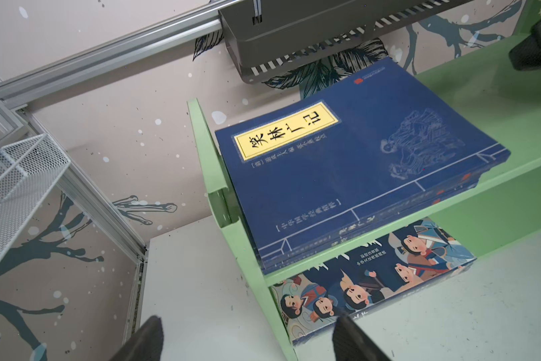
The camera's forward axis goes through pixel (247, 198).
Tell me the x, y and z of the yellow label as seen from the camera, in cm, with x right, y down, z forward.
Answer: (3.3, -5.5, 20.9)
